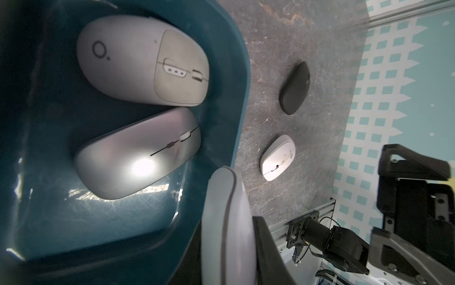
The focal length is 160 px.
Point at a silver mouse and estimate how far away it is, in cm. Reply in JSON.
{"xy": [130, 157], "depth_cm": 13.6}
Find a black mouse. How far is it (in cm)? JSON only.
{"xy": [294, 92], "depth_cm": 30.5}
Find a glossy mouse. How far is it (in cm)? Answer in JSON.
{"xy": [141, 60], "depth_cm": 12.0}
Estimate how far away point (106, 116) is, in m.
0.140
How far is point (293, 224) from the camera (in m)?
0.427
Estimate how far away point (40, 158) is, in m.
0.118
